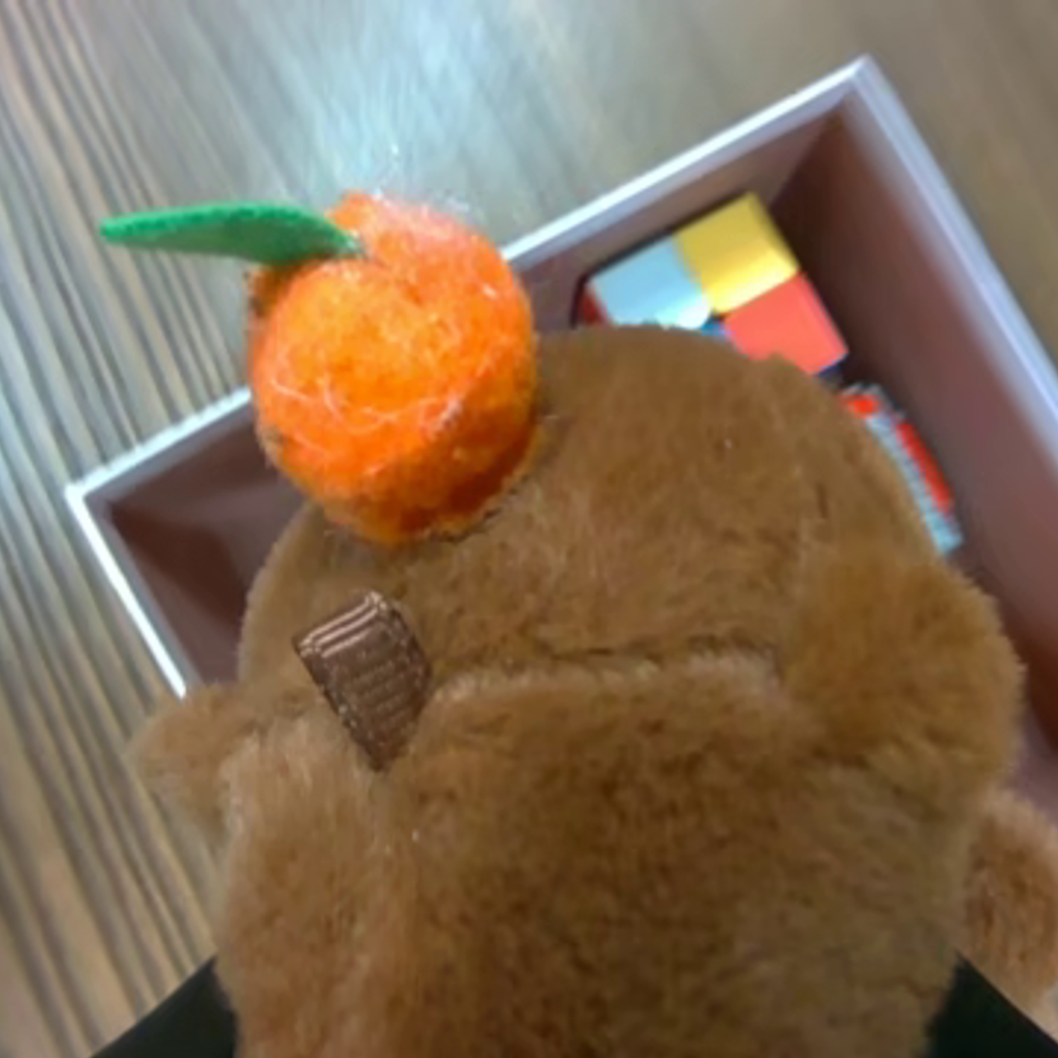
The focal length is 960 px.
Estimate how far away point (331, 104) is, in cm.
29.0
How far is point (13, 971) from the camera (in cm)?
26.3
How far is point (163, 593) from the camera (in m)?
0.202
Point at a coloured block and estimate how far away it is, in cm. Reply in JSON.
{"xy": [735, 251], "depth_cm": 24.9}
